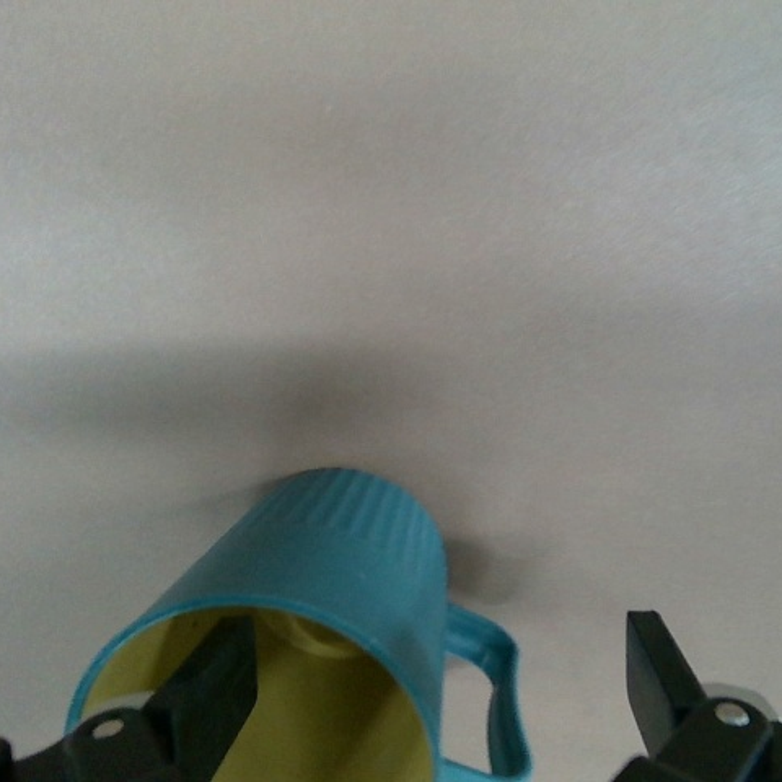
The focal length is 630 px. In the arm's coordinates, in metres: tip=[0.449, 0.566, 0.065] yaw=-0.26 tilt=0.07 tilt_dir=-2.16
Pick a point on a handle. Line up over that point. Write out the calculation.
Handle: pixel (502, 685)
Where the gripper would land: (441, 623)
Offset right in the picture ≈ 0.015 m
Offset up in the picture ≈ -0.042 m
Picture right, in the arm's axes = (cos(yaw), sin(yaw)) = (cos(-0.26), sin(-0.26)) = (0.966, -0.257)
Picture up, in the arm's axes = (-sin(yaw), cos(yaw)) = (0.257, 0.966)
Move = offset right · picture right + offset up · picture up = 0.015 · (0.966, -0.257) + (-0.042) · (0.257, 0.966) = (0.004, -0.044) m
New position = tip + move = (0.449, 0.566) + (0.004, -0.044) = (0.453, 0.522) m
Length of the move = √(0.004² + (-0.044)²) = 0.044 m
Already lined up (within 0.02 m)? 0.044 ≥ 0.02, so no
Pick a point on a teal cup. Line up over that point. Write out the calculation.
Teal cup: pixel (342, 571)
Where the gripper would land: (441, 623)
Offset right in the picture ≈ -0.025 m
Offset up in the picture ≈ 0.016 m
Picture right, in the arm's axes = (cos(yaw), sin(yaw)) = (cos(-0.26), sin(-0.26)) = (0.966, -0.257)
Picture up, in the arm's axes = (-sin(yaw), cos(yaw)) = (0.257, 0.966)
Move = offset right · picture right + offset up · picture up = -0.025 · (0.966, -0.257) + 0.016 · (0.257, 0.966) = (-0.020, 0.022) m
New position = tip + move = (0.449, 0.566) + (-0.020, 0.022) = (0.429, 0.588) m
Length of the move = √((-0.020)² + 0.022²) = 0.030 m
Already lined up (within 0.02 m)? 0.030 ≥ 0.02, so no
